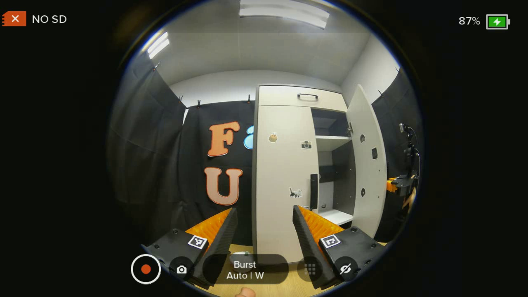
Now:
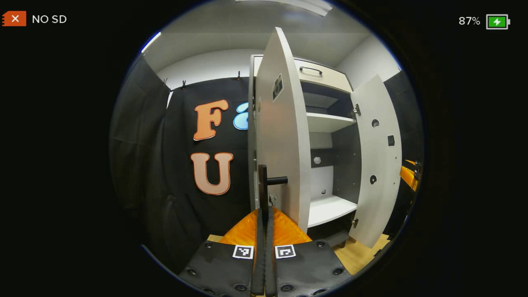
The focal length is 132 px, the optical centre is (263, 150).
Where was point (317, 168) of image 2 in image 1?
[323, 180]
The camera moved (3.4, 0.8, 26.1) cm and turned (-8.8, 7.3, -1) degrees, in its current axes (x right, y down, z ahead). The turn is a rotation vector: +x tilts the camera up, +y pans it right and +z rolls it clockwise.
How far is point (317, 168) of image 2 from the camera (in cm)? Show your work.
In image 1: (323, 180)
Lens distortion: too large to triangulate
Depth by eye ≈ 54.2 cm
